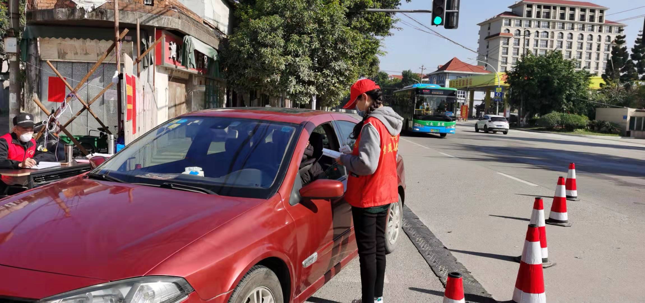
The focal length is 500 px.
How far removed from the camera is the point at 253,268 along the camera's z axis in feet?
8.87

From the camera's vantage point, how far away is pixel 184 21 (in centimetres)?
1354

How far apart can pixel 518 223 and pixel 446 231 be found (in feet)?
4.11

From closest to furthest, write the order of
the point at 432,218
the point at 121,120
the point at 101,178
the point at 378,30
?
the point at 101,178 < the point at 432,218 < the point at 121,120 < the point at 378,30

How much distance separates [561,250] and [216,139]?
4.26m

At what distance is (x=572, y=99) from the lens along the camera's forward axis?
53.3m

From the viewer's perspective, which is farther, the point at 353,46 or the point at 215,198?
the point at 353,46

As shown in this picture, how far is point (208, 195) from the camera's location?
3.10 meters

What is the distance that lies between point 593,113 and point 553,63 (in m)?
6.89

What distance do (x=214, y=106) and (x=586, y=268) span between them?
16.1m

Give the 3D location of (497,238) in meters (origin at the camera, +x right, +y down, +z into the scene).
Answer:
(2.18, 1.09, 6.20)

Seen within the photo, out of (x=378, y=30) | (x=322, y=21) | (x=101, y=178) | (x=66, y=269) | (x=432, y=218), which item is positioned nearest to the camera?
(x=66, y=269)

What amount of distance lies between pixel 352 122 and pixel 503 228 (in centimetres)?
304

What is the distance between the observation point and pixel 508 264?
205 inches

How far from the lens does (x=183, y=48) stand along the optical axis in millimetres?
13977

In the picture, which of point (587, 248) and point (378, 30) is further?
point (378, 30)

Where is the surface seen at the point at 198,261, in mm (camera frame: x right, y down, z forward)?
(-594, 526, 2377)

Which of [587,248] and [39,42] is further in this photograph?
[39,42]

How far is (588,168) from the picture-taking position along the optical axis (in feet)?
48.5

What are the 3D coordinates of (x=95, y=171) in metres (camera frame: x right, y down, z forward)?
(-1.70, 0.15, 3.73)

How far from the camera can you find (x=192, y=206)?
2885 millimetres

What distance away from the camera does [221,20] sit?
20.4 m

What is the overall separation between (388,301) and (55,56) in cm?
1192
